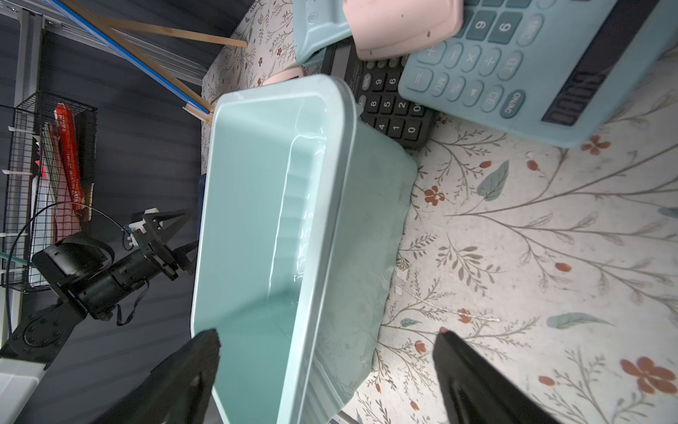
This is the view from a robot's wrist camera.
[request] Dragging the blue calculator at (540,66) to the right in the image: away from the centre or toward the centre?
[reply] away from the centre
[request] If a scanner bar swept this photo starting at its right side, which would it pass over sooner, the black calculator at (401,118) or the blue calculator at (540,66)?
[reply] the blue calculator
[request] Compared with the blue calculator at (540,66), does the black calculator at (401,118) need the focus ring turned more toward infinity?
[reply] yes
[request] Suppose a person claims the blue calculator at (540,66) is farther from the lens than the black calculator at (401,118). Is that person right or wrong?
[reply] wrong
